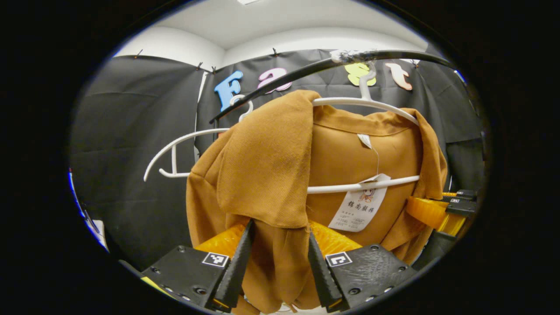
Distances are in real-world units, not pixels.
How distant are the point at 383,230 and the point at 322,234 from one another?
0.371ft

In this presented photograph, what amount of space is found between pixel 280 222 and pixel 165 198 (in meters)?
0.85

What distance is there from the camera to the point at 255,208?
0.10 metres

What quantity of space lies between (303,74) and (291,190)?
173mm

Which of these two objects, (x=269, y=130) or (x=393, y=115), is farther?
(x=393, y=115)

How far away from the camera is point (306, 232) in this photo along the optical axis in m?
0.10

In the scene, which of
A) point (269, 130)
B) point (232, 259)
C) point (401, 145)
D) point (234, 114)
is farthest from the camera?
point (234, 114)

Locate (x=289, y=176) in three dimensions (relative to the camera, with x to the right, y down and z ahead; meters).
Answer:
(0.004, 0.012, 0.095)

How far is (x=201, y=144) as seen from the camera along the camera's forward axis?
31.82 inches

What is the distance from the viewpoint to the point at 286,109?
10.1cm

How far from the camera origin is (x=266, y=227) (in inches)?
4.24

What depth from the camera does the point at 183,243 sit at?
0.57m

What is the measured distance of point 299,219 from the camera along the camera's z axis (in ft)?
0.29

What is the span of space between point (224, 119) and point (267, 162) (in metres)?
0.83

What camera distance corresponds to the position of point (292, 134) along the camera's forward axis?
9.7cm

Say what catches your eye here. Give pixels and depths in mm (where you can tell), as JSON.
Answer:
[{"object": "brown shirt", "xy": [350, 162], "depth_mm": 120}, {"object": "paper tag", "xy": [360, 208], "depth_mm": 124}, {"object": "dark curved rail", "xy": [306, 70], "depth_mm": 152}, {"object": "white hanger", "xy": [372, 105]}]

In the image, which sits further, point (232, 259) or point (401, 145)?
point (401, 145)

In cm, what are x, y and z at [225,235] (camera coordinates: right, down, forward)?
(-4.6, 6.8, 9.3)
